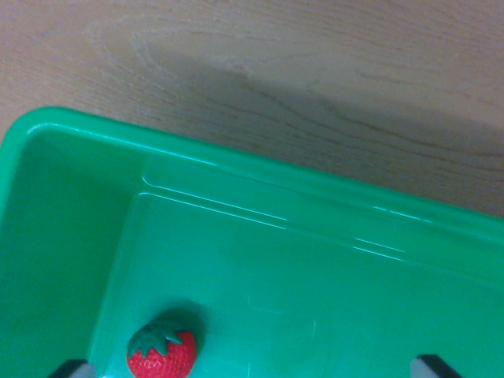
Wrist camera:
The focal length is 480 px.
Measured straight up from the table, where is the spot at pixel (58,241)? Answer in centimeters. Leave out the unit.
7.9
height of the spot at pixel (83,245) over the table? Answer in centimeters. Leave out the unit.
5.0
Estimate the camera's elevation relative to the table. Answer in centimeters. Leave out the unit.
35.9
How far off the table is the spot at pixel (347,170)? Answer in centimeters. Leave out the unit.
0.0
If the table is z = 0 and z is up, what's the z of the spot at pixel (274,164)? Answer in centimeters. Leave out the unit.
12.9
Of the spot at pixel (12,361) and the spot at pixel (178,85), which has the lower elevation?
spot at pixel (178,85)
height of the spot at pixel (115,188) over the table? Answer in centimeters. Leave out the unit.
3.2
